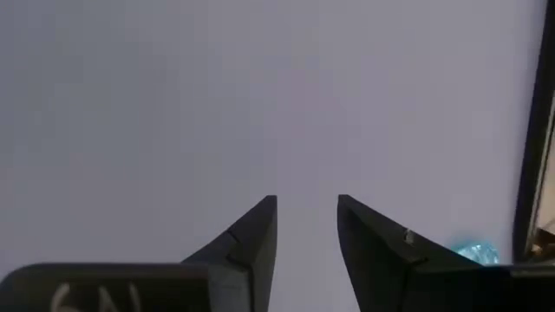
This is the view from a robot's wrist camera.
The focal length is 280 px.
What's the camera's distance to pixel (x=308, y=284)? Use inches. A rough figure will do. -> 10
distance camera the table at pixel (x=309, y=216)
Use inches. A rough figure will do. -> 9
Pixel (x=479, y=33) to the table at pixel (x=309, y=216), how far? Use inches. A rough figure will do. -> 9
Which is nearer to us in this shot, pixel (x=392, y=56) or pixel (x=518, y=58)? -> pixel (x=392, y=56)
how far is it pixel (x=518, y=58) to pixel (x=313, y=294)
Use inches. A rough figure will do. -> 12
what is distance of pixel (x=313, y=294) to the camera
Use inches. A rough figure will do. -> 10
